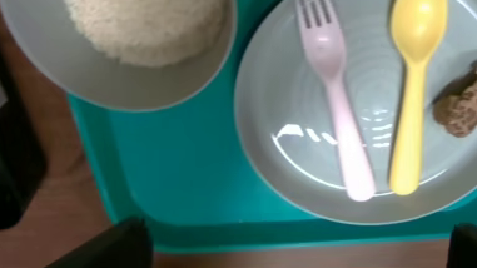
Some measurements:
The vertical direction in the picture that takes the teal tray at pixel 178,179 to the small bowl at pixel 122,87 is up.
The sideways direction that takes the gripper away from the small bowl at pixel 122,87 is right.
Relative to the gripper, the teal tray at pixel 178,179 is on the left.
